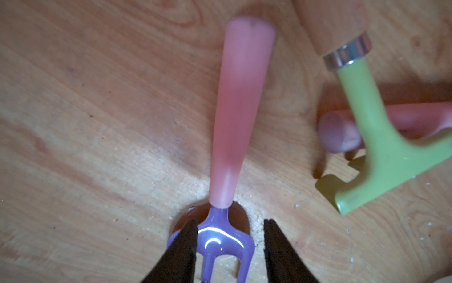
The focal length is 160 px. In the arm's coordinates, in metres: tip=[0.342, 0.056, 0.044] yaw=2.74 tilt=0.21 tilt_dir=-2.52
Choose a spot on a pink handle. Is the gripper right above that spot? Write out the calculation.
Pink handle: pixel (250, 35)
Where the gripper would land: (226, 211)
Offset right in the image ~ 0.012 m
Offset up in the image ~ 0.097 m
Image right, in the arm's axes = (cos(yaw), sin(yaw)) = (cos(2.74), sin(2.74)) = (-0.920, 0.391)
Image up, in the arm's axes = (-sin(yaw), cos(yaw)) = (-0.391, -0.920)
Move = offset right * image right + offset up * image up = 0.012 * (-0.920, 0.391) + 0.097 * (-0.391, -0.920) = (-0.049, -0.085) m
Goal = tip + move = (0.342, 0.056) + (-0.049, -0.085) = (0.293, -0.029) m
Distance to move = sqrt((-0.049)**2 + (-0.085)**2) = 0.098 m
Lined up (within 0.02 m)? 0.098 >= 0.02, so no
